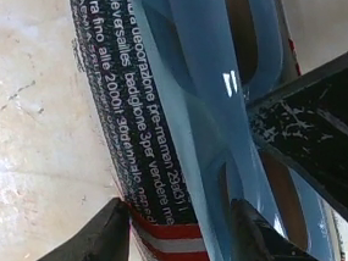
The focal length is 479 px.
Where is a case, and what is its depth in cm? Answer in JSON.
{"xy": [104, 65], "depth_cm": 11.8}
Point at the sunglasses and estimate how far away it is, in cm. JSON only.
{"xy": [195, 41], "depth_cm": 15.6}
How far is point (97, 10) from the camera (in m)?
0.116
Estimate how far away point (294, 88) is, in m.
0.147
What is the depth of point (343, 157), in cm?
14.1
